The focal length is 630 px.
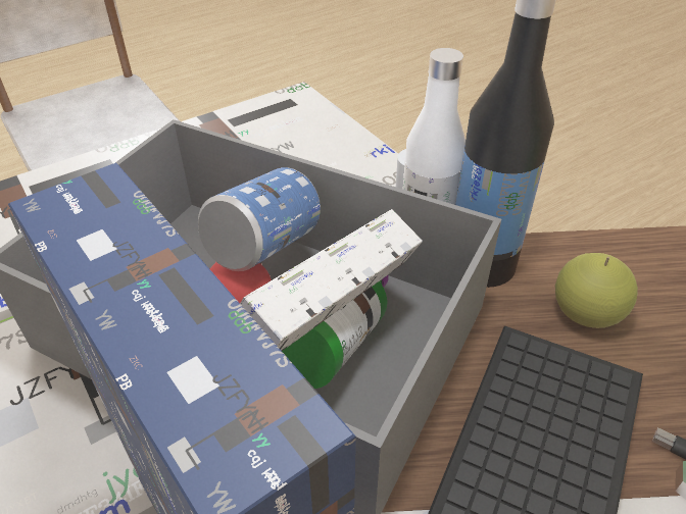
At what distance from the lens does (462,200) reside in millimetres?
625

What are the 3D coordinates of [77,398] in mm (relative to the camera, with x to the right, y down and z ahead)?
(-247, 131, 577)

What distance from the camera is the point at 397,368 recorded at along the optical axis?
1.955ft

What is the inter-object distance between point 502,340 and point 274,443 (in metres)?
0.436

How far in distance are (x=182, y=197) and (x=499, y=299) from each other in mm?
390

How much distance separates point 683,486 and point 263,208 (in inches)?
16.31

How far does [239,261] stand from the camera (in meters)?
0.571

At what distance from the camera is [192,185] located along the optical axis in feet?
2.465

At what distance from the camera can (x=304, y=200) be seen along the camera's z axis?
0.611 metres

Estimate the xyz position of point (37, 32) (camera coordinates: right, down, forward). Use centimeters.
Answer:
(-89.4, -65.8, 181.2)

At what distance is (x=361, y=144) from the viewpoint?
88.0cm

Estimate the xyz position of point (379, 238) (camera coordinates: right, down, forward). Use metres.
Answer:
(0.032, -0.017, 0.553)

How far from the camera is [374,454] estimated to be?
417 millimetres

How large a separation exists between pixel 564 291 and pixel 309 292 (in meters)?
0.275

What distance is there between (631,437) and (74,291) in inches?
18.52

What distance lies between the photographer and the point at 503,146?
1.822ft

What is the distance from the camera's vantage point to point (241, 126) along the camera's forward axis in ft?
3.001

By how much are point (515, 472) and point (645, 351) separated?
0.681 feet
